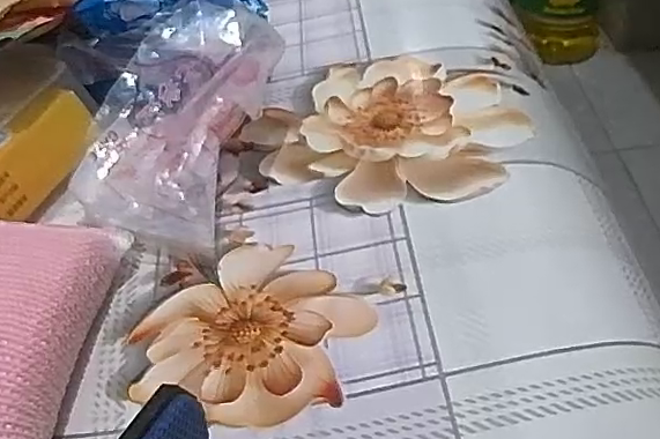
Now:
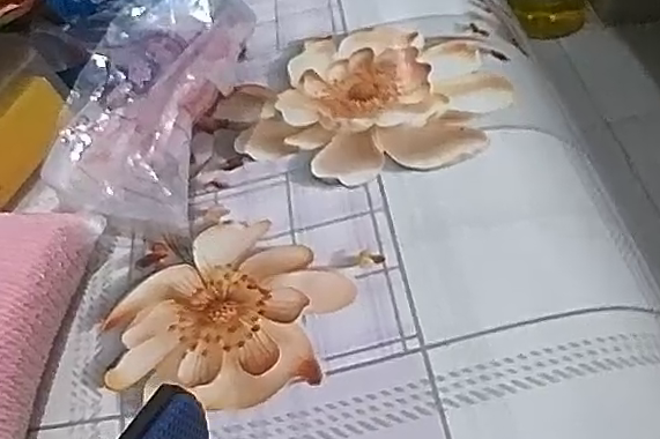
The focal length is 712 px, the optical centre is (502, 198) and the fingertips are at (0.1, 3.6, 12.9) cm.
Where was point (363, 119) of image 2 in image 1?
[386, 148]
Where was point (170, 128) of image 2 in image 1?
[198, 149]
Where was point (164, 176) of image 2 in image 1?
[191, 195]
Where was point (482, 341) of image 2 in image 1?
[498, 370]
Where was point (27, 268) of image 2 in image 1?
[53, 280]
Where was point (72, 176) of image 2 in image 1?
[98, 190]
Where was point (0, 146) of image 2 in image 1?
[27, 156]
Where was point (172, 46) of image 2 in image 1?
[201, 68]
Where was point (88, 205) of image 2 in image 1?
[114, 219]
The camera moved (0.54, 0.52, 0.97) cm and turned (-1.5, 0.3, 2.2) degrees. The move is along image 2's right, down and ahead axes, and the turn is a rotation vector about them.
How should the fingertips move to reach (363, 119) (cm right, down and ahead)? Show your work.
Match in image 1: (386, 148)
Lens distortion: too large to triangulate
Depth: about 29.1 cm
Right of the camera = (x - centre x) * depth / focal length = (363 - 502) * 29.1 / 712 = -5.7 cm
Down from the camera = (y - centre y) * depth / focal length = (119 - 198) * 29.1 / 712 = -3.2 cm
Offset = (right, down, depth) - fingertips = (-5.7, -3.2, 29.1) - (0.1, 3.6, 12.9) = (-5.8, -6.8, 16.2) cm
Would closing now pinch that exact spot? no
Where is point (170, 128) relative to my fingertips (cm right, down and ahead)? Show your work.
Match in image 1: (198, 149)
Lens distortion: too large to triangulate
Depth: about 25.7 cm
Right of the camera: about -13.0 cm
Down from the camera: about -2.8 cm
Offset = (right, down, depth) - fingertips = (-13.0, -2.8, 25.7) - (0.1, 3.6, 12.9) = (-13.1, -6.4, 12.8) cm
Would closing now pinch that exact spot? no
